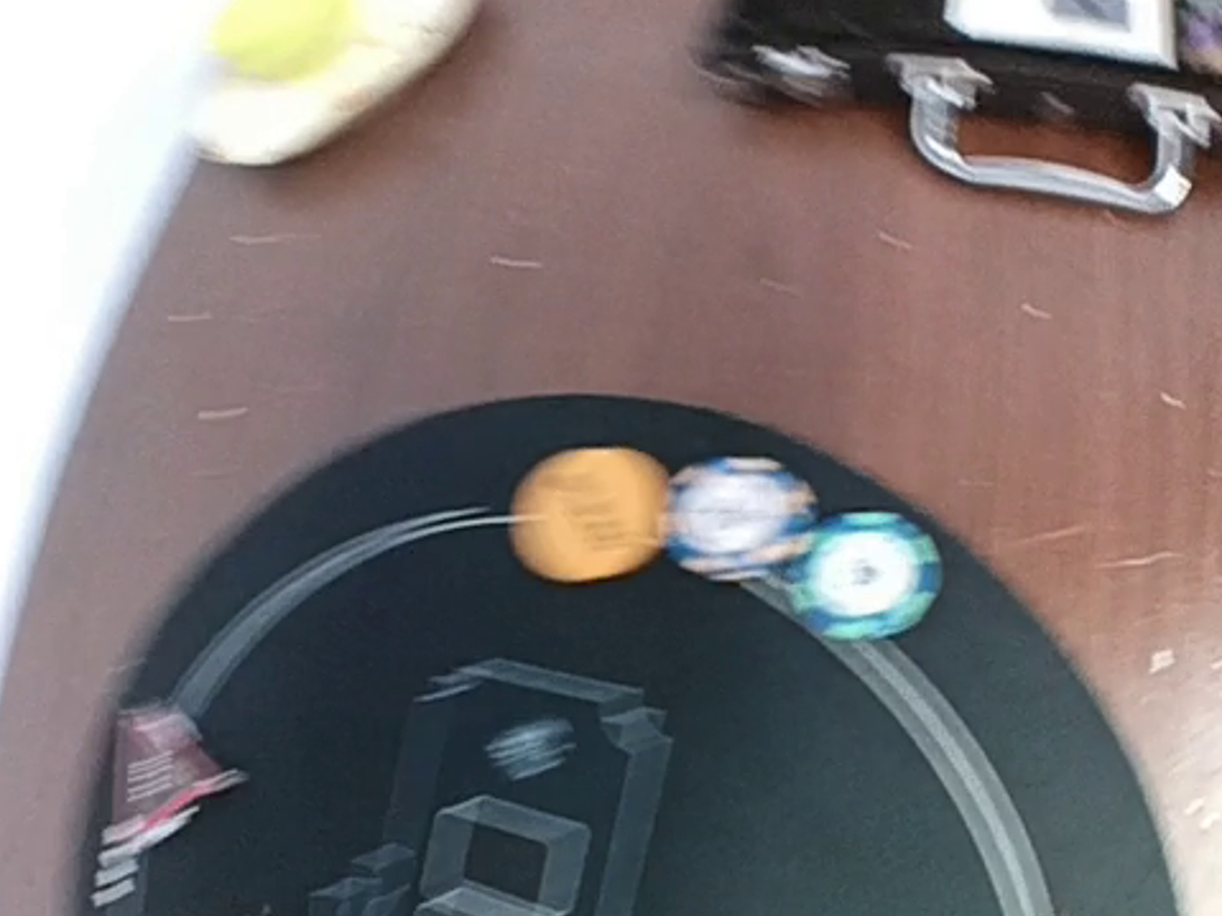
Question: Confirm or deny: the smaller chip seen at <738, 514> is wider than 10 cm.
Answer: nope

